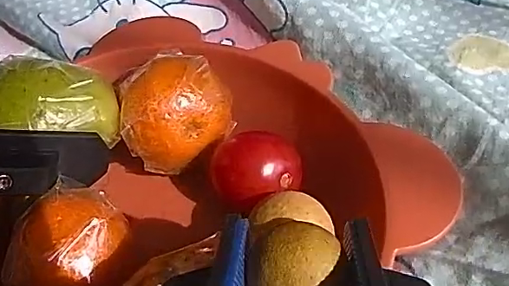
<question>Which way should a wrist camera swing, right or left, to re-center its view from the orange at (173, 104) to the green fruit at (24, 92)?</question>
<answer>left</answer>
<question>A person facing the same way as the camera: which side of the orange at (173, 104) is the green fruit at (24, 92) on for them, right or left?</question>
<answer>left</answer>
